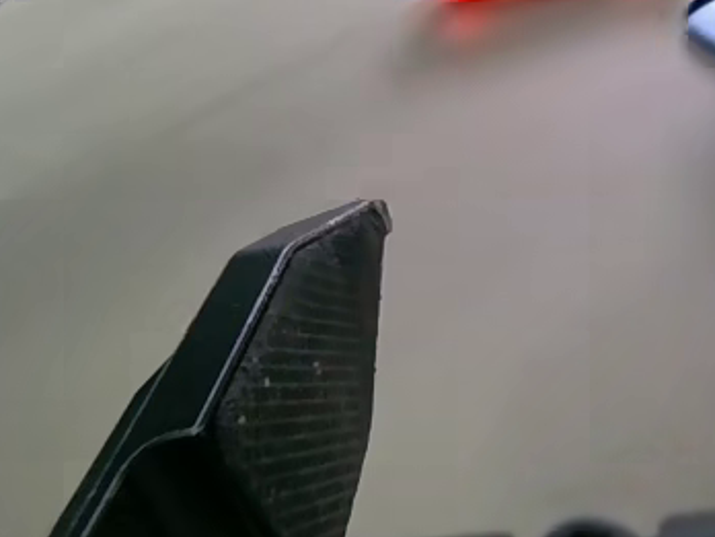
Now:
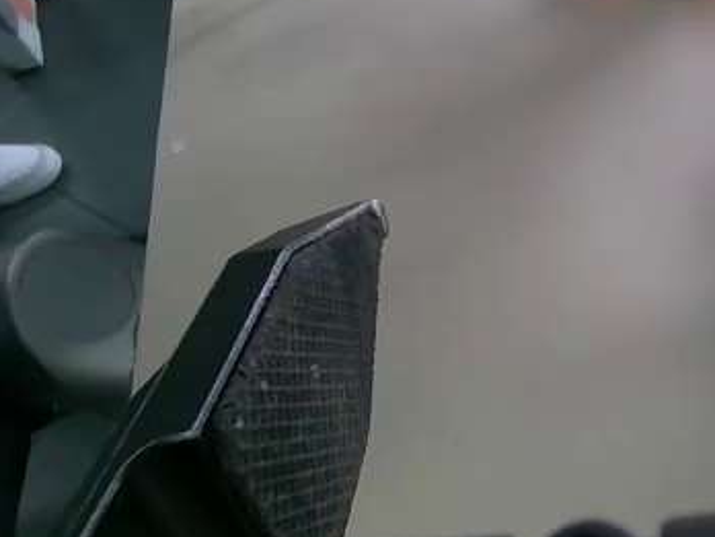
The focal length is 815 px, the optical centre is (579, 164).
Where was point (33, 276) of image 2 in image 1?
out of view
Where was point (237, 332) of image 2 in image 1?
on the gripper
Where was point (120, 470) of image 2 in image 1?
on the gripper
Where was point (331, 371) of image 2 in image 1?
on the gripper
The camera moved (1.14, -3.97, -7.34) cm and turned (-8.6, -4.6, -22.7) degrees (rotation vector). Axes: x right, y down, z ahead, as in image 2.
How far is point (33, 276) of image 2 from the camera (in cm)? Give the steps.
In image 1: out of view, so can't triangulate
Depth ≈ 40.0 cm
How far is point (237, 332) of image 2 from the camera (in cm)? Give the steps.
In image 1: it moves with the camera, so can't triangulate
Depth ≈ 6.8 cm
